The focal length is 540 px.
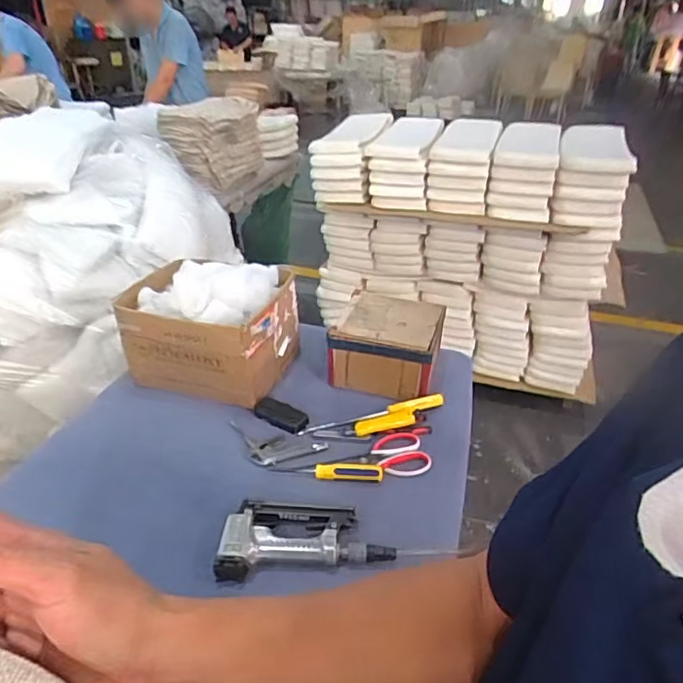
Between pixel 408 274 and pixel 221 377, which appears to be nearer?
pixel 221 377

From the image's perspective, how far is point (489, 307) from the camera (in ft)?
6.98

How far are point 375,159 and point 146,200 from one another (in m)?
0.78

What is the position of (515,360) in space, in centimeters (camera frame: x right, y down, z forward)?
(70.6, 7.6, 220.4)

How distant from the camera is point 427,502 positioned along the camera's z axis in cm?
89.8

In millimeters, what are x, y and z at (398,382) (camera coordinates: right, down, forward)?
(119, 86, 1133)

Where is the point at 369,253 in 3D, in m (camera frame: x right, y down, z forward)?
(0.110, -0.353, 2.173)

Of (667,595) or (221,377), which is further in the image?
(221,377)

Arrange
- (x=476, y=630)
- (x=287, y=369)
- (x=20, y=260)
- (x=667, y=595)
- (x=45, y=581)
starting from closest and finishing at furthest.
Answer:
(x=667, y=595) → (x=45, y=581) → (x=476, y=630) → (x=287, y=369) → (x=20, y=260)

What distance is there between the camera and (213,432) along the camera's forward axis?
1010 mm

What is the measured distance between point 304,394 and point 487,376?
1.35 metres

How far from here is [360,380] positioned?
1132 mm

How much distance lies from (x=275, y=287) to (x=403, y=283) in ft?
3.82

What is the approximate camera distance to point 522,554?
33.6cm

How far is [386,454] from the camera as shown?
978 millimetres

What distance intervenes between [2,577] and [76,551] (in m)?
0.03

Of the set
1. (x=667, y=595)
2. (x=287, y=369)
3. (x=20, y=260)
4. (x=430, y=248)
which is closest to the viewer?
(x=667, y=595)

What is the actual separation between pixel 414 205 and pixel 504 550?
1.68m

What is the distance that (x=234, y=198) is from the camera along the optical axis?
2.49 meters

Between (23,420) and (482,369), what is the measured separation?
5.614ft

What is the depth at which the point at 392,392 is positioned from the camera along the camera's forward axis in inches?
45.05

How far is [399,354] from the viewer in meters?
1.07

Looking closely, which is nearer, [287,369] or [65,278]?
[287,369]
